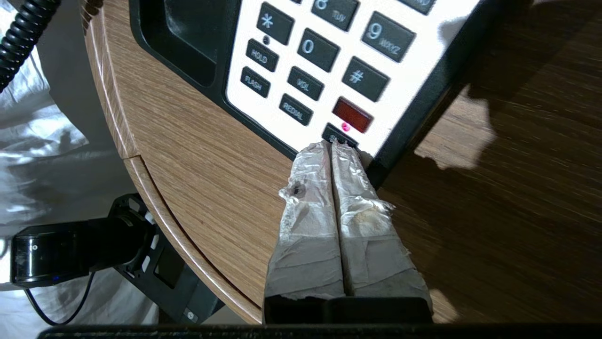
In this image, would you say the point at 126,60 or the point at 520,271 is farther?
the point at 126,60

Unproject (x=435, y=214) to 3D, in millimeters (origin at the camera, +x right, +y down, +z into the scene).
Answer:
(68, 22, 152)

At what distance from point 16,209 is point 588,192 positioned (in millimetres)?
716

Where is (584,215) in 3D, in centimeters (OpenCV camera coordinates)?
(11.5, 1.8, 12.0)

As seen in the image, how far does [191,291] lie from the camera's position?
0.50m

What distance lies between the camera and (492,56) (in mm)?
117

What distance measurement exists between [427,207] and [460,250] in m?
0.03

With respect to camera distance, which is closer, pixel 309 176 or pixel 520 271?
pixel 309 176

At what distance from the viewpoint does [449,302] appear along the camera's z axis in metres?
0.17

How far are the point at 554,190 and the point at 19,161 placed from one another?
66.9 cm

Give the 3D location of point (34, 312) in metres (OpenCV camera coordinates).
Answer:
(-0.586, 0.310, 0.660)

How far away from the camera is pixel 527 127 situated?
120 millimetres

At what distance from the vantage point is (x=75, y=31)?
1.543 feet

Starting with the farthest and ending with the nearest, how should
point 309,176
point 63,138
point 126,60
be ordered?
1. point 63,138
2. point 126,60
3. point 309,176

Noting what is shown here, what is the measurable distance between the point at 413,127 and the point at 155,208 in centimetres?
22.6

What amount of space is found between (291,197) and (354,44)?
0.06 metres

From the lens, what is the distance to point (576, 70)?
0.11 metres

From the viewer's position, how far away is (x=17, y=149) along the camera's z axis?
0.46 meters

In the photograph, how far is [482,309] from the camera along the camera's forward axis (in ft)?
0.52

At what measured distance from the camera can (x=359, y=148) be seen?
12.1 centimetres

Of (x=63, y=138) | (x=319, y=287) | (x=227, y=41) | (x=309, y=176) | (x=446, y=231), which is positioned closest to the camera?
(x=319, y=287)

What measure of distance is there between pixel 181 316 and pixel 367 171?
507mm

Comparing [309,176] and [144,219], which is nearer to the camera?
[309,176]
